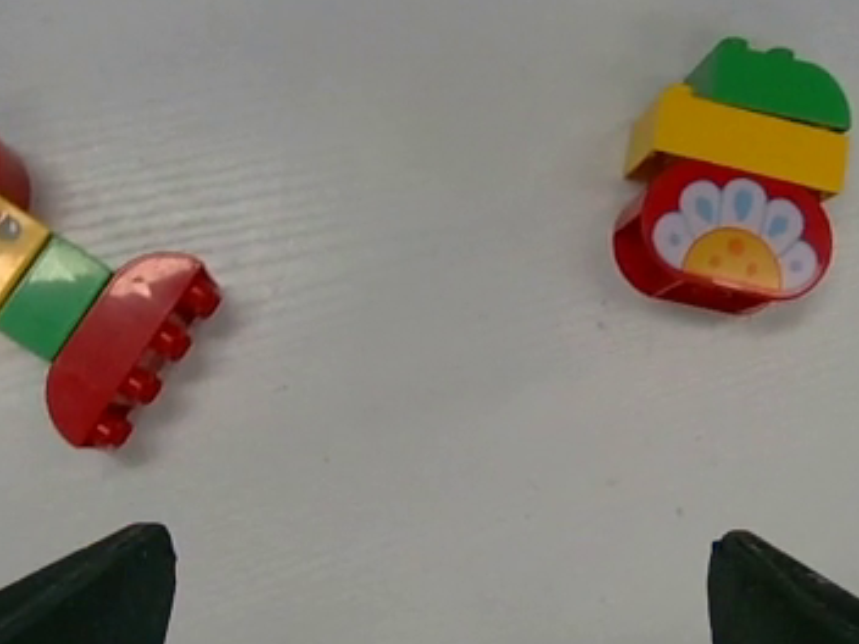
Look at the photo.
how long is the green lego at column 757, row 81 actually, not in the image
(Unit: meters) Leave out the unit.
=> 0.048
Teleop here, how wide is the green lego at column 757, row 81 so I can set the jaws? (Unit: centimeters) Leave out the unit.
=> 2.1
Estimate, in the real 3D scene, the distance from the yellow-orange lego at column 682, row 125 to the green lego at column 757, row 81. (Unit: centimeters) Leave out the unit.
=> 2.9
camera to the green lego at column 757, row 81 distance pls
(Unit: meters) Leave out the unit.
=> 0.296
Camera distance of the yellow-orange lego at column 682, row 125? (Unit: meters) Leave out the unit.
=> 0.291
